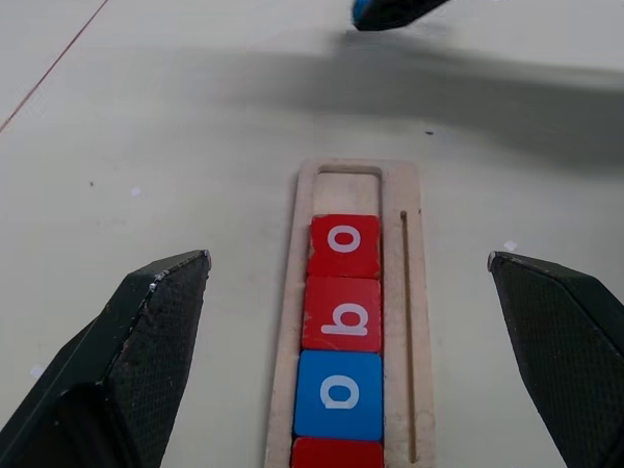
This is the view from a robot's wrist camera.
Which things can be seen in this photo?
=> There is a wooden tray holding red and blue lettered blocks, two dark gripper fingers, and part of a dark and blue object at the top edge, all over a pale surface.
The wooden tray at (348, 182) — depth?
=> 8.2 in
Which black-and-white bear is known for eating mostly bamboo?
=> The giant panda.
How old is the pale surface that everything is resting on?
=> Can't tell from the photo.
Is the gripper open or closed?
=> The gripper is open, with its two fingers wide apart.
